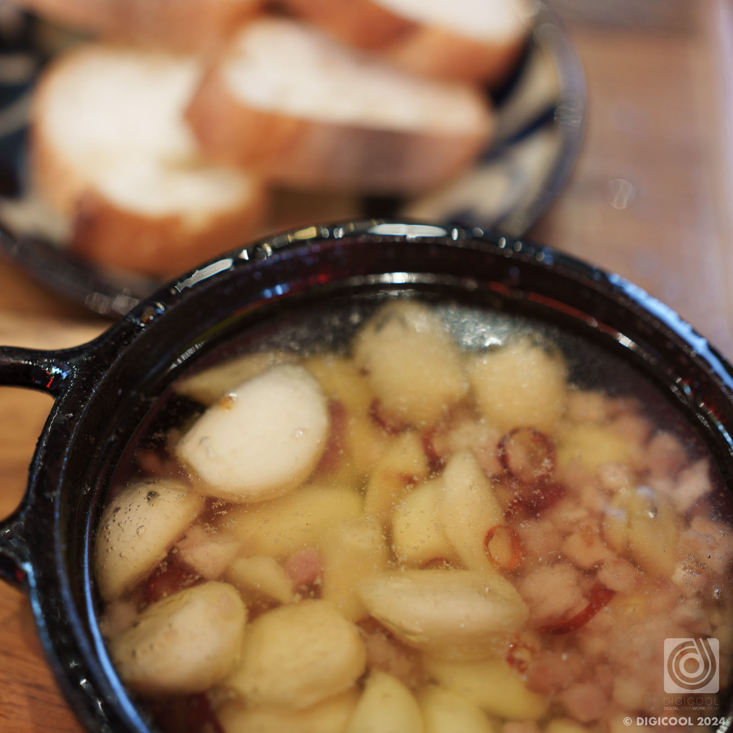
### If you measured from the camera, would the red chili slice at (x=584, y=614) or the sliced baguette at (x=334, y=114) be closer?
The red chili slice.

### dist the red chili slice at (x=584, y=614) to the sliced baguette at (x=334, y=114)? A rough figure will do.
17 cm.

